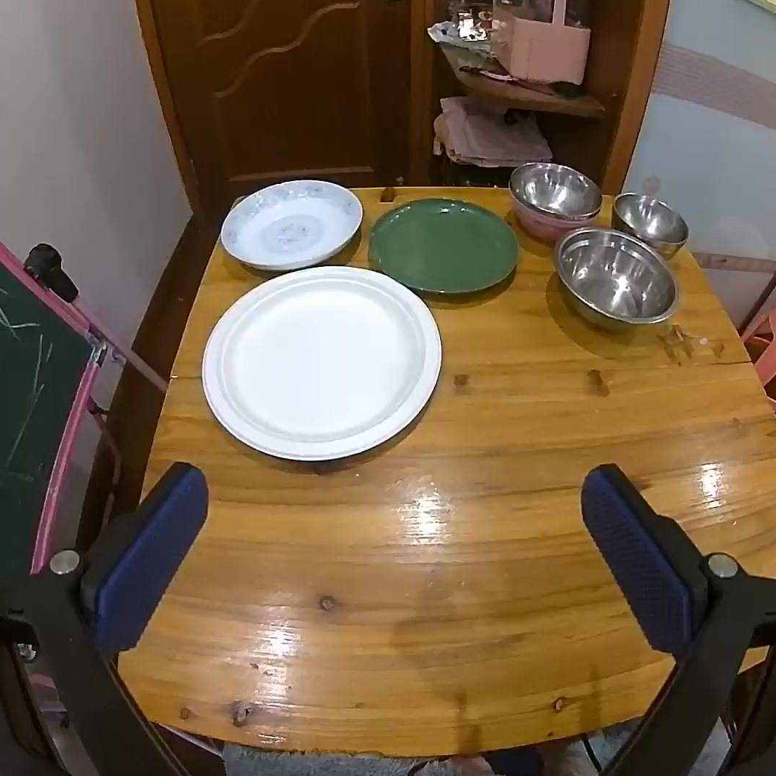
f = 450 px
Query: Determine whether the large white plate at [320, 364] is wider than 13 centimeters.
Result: Yes.
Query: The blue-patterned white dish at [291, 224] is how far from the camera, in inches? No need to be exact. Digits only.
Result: 22
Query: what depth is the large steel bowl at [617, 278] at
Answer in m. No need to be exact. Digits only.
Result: 0.48
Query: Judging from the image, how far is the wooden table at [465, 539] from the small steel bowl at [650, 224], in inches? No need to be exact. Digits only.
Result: 18
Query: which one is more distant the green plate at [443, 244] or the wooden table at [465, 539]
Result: green plate
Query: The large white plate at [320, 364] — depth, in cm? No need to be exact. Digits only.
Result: 43
